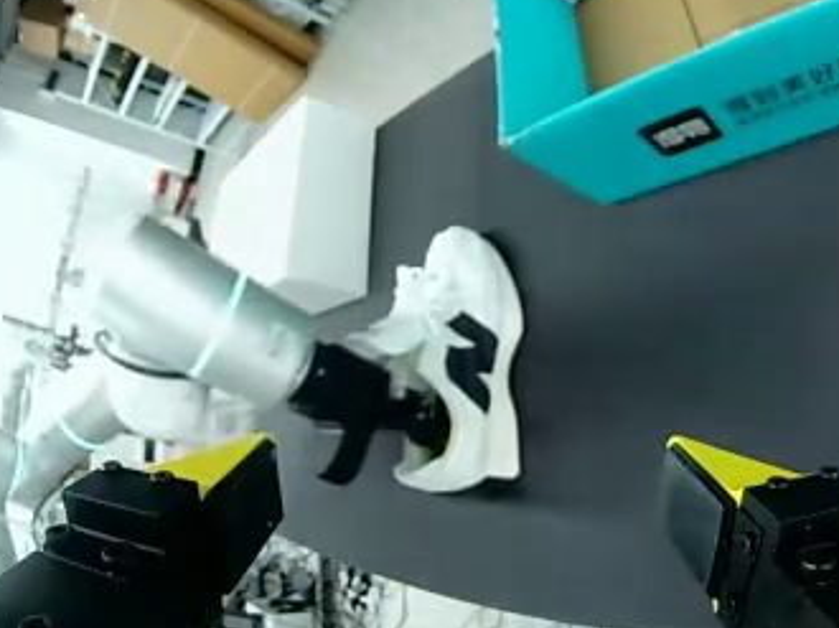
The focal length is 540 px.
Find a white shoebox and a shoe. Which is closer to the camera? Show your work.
White shoebox: at (298, 197), depth ≈ 74.3 cm
Shoe: at (451, 329), depth ≈ 53.1 cm
Comparison: 53.1 < 74.3
Closer to the camera: shoe
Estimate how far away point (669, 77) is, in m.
0.335
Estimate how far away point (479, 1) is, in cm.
216.8
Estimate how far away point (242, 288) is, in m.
0.397
